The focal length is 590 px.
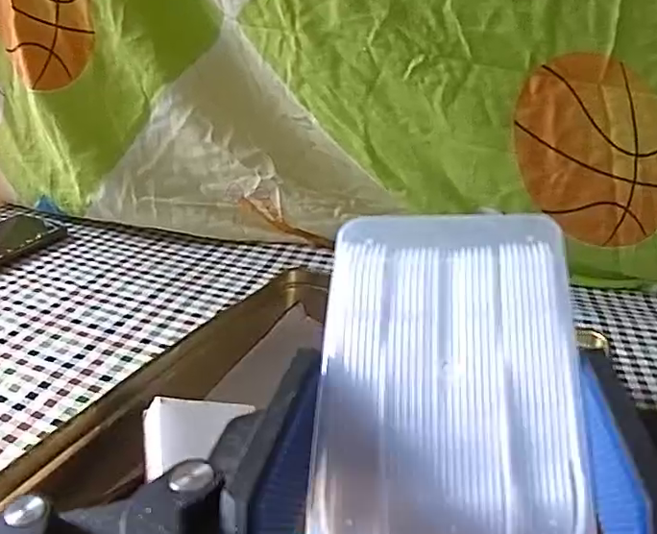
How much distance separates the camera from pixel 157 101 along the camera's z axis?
0.490m

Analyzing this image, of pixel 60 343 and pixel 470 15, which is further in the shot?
pixel 470 15

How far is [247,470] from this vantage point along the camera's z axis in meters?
0.087

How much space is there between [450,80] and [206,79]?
8.22 inches

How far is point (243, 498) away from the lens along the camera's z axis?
80 mm

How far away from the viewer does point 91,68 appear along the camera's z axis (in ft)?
1.587

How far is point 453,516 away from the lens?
0.331ft

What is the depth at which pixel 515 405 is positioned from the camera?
4.24 inches

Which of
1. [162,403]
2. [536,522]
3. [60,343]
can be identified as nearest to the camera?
[536,522]

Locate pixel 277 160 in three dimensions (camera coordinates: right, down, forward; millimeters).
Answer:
(-46, -90, 502)

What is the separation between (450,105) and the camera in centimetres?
44.1

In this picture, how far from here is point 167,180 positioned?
51.5cm

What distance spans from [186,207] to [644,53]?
417 millimetres

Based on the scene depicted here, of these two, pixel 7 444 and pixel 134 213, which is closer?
pixel 7 444

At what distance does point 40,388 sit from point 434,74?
14.01 inches

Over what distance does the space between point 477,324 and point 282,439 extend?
0.048 meters

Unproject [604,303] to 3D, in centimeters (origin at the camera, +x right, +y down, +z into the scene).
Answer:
(23.9, 3.5, 47.2)

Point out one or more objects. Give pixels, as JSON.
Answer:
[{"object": "clear plastic box", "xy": [451, 393]}]
